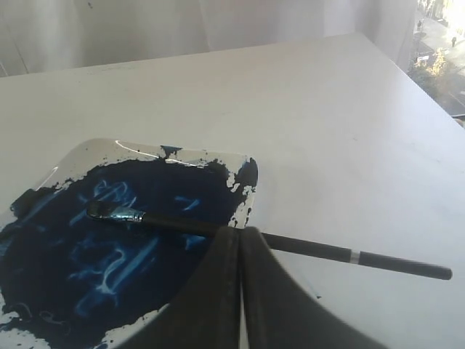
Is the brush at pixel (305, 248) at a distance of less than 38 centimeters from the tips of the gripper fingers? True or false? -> True
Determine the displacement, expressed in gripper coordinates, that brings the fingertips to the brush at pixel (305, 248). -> Right: 6.2 centimeters, down: 10.3 centimeters, forward: 15.6 centimeters
